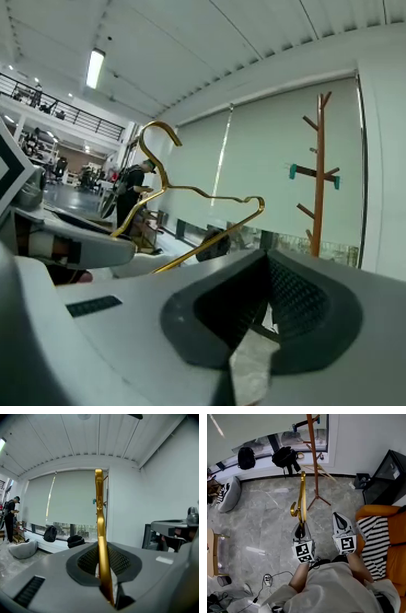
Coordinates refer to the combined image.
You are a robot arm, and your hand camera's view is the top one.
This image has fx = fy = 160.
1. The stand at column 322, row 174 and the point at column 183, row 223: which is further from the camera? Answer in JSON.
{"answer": "point at column 183, row 223"}
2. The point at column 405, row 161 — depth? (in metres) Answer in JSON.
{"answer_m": 0.47}
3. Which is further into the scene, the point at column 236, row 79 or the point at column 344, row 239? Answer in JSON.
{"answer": "point at column 236, row 79"}
